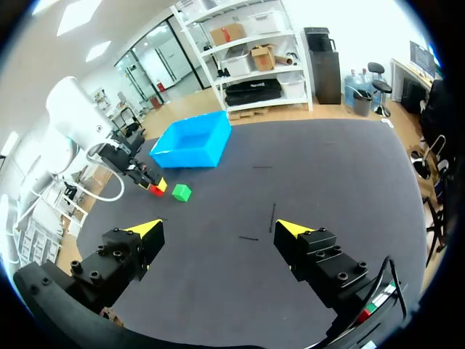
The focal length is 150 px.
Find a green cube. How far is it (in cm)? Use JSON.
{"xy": [182, 192], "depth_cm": 35.1}
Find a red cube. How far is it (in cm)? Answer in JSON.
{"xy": [155, 190], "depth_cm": 40.0}
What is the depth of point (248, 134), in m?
0.444
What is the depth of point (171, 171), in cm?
46.9
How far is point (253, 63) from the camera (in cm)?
141.2
